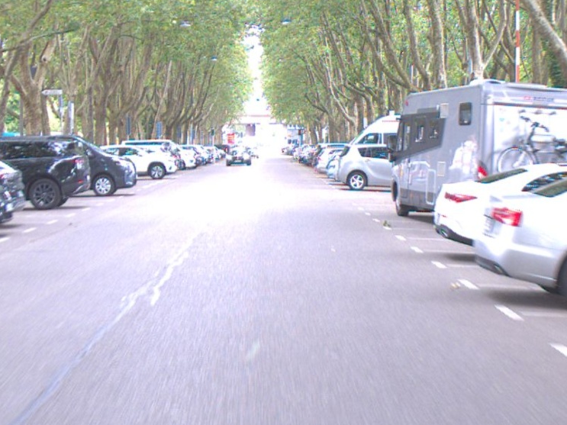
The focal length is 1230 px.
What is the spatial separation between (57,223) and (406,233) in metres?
8.28

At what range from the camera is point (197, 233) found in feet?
73.4

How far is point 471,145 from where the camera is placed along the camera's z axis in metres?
23.9

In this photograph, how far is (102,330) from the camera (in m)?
10.5

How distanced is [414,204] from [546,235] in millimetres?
15131

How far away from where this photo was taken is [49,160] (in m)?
32.2

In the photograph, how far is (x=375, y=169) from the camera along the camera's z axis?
43.5m

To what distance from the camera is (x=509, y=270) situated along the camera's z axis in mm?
12524

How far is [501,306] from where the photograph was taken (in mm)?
12362

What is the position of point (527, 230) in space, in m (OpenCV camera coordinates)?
(2.46, 0.17, 12.40)

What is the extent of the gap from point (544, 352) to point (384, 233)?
13231mm

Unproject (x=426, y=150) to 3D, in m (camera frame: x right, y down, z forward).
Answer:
(3.12, -1.28, 26.71)

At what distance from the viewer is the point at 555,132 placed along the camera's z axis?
23138mm

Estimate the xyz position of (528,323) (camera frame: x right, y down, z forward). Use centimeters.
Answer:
(221, 96, 1114)

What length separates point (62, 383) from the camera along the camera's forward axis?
8.22 metres
